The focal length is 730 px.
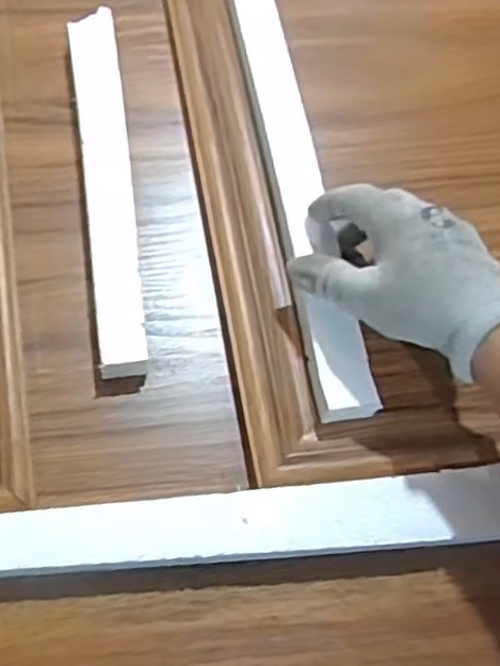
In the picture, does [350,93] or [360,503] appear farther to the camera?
[350,93]

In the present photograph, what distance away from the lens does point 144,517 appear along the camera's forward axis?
1.366 ft

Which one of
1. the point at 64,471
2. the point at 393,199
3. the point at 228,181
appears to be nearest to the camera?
the point at 64,471

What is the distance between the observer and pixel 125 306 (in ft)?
1.582

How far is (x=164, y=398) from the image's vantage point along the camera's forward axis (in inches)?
18.62

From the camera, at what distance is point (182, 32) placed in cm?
62.1

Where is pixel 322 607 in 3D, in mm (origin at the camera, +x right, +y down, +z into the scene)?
(43, 162, 420)

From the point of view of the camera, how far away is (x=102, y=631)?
387 millimetres

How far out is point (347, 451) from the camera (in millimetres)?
464

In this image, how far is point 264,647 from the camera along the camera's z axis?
400 millimetres

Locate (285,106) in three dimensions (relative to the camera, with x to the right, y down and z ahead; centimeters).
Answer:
(2.0, -15.8, 58.9)

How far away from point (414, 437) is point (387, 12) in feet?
1.239

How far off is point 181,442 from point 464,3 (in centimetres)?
45.6

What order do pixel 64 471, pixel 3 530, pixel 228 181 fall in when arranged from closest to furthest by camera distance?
pixel 3 530 → pixel 64 471 → pixel 228 181

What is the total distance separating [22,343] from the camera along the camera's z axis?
18.42 inches

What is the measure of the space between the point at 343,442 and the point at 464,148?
0.276 metres

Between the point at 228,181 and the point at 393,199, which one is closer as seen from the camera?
the point at 393,199

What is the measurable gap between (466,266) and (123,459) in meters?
0.226

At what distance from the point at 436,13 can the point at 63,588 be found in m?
0.552

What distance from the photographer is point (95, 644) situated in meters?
0.383

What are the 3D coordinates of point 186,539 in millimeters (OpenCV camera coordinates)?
(-36, 120, 409)

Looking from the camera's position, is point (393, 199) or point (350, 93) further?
point (350, 93)

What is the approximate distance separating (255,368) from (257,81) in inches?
9.15
